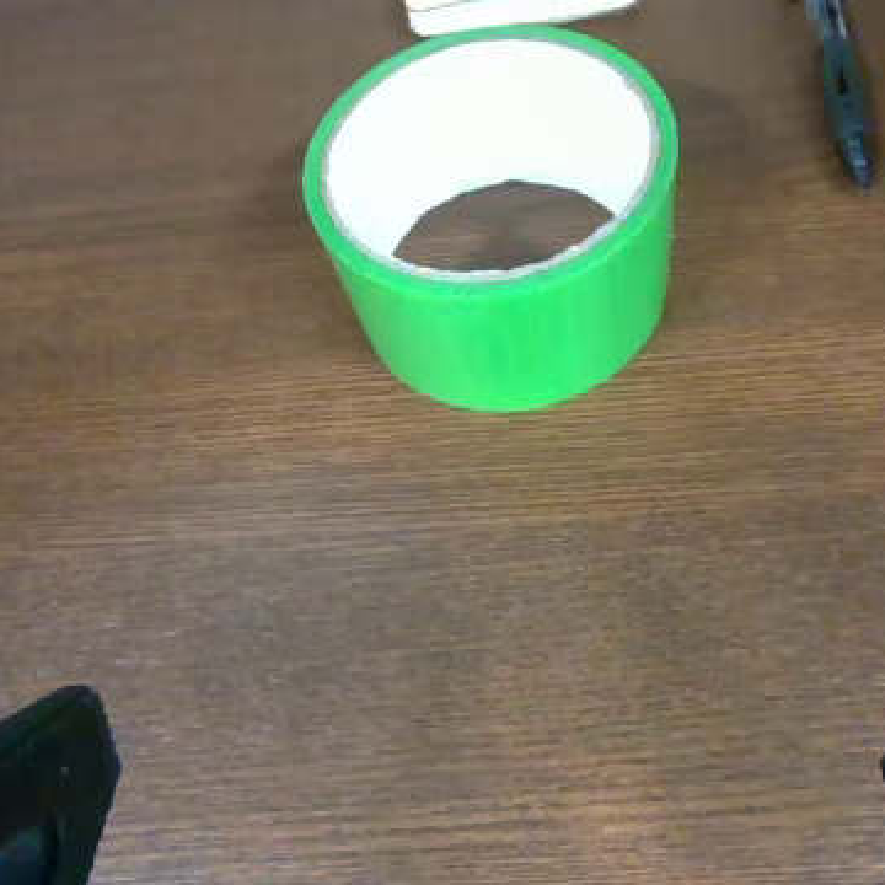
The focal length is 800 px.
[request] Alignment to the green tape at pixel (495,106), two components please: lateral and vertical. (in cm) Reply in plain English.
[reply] You point straight at the green tape after moving 0.4cm to the left and 5.9cm up.
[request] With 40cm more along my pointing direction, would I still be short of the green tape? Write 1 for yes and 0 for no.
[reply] 0
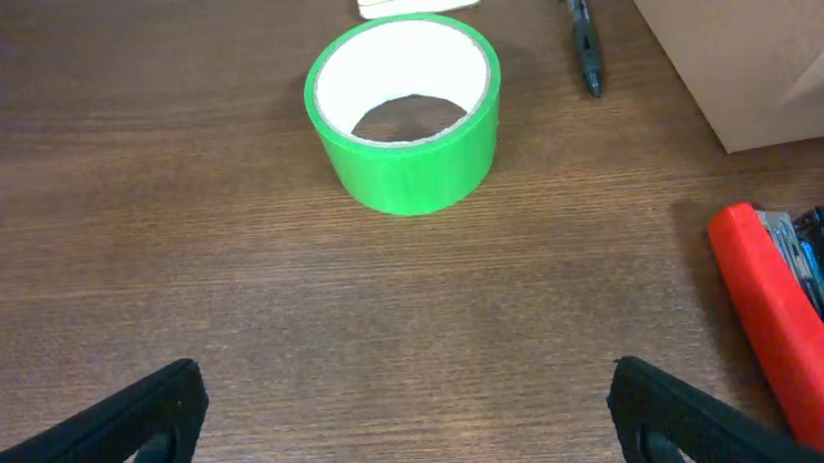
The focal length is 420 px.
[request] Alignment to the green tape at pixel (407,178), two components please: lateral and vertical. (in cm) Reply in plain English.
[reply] You point straight at the green tape after moving 0.2cm to the left and 1.3cm up.
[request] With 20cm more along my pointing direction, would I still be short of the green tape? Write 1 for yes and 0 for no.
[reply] 0
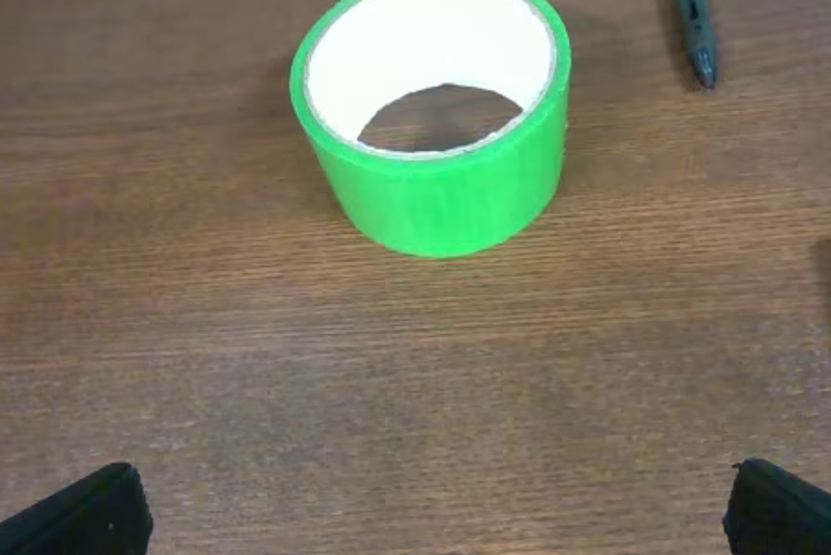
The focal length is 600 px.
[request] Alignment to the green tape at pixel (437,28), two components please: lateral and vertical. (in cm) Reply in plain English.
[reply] You point straight at the green tape after moving 0.3cm to the left and 5.9cm up.
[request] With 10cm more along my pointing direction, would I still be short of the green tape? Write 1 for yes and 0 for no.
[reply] 1
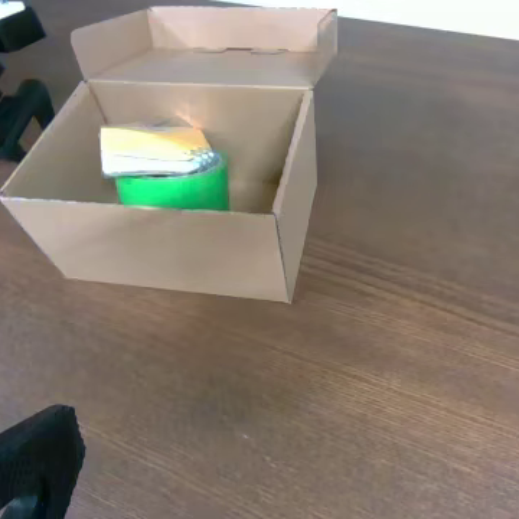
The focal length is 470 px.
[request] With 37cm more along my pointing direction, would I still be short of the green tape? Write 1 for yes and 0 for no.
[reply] 0
